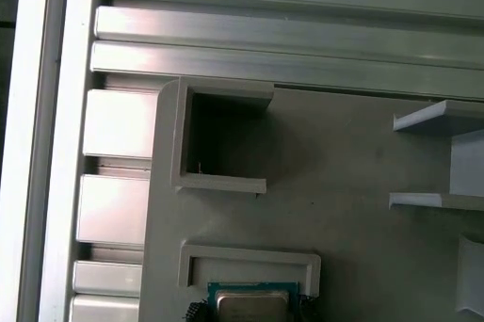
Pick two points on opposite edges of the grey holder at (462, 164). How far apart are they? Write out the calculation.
Actual size ≈ 3.8 cm
Endpoints: (460, 208), (466, 102)
Size in pixels = sqrt((466 - 460)^2 + (208 - 102)^2) = 106 px
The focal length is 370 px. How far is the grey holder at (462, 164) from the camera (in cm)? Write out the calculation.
Distance = focal length * actual size / size in pixels = 370 * 3.8 / 106 = 13.3 cm
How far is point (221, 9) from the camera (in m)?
0.181
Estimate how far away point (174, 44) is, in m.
0.177
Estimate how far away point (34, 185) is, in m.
0.173
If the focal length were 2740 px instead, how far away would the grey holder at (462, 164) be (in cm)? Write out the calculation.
Distance = focal length * actual size / size in pixels = 2740 * 3.8 / 106 = 98.2 cm
